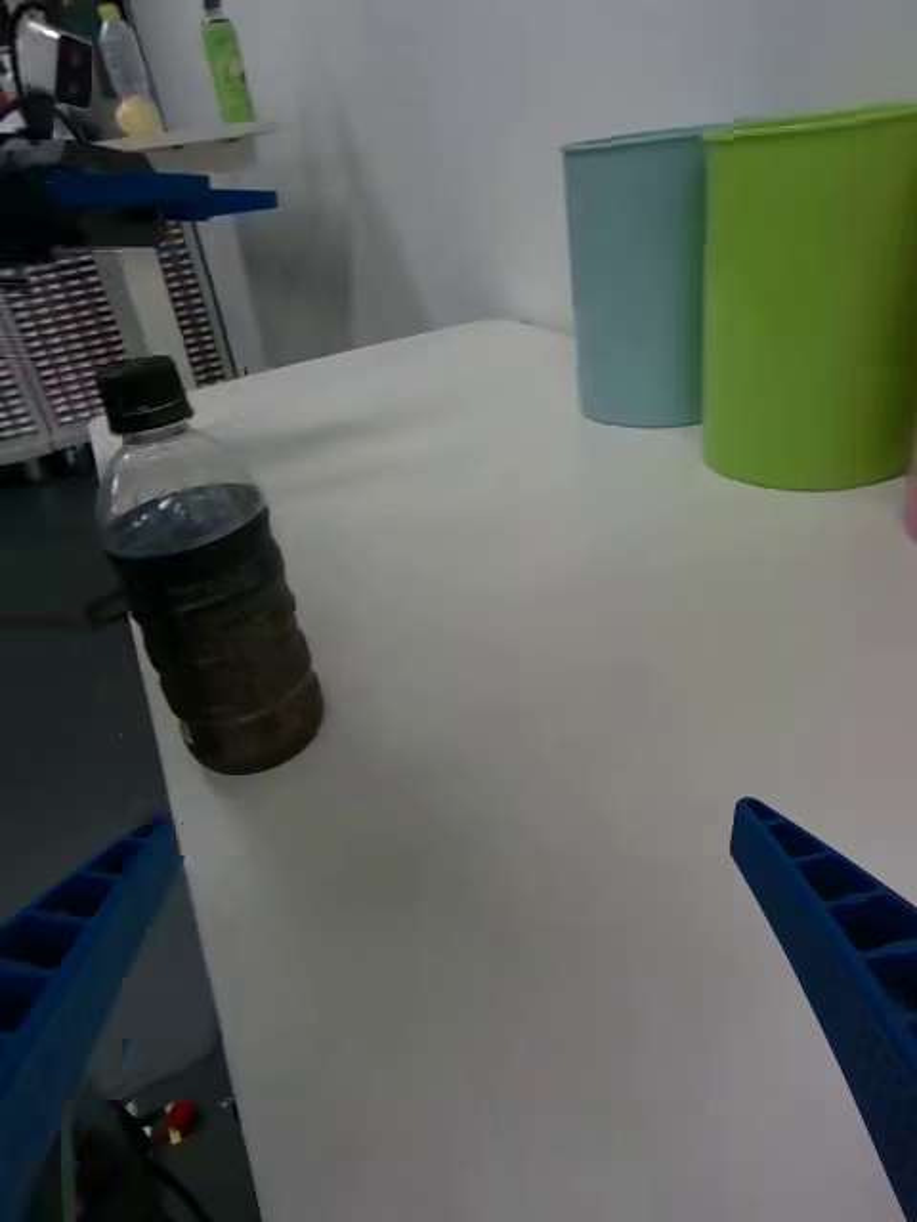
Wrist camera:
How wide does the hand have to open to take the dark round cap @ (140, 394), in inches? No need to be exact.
About 1 in.
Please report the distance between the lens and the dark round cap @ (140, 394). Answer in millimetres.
About 274 mm.
